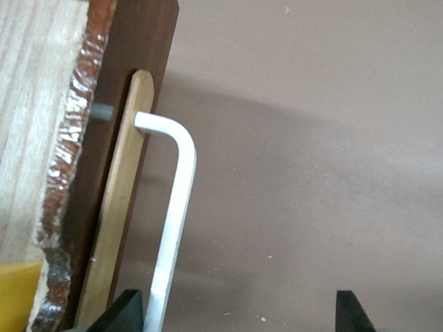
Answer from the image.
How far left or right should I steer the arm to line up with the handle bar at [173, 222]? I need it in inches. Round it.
1 inch left.
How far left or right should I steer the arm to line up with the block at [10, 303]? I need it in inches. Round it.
4 inches left.
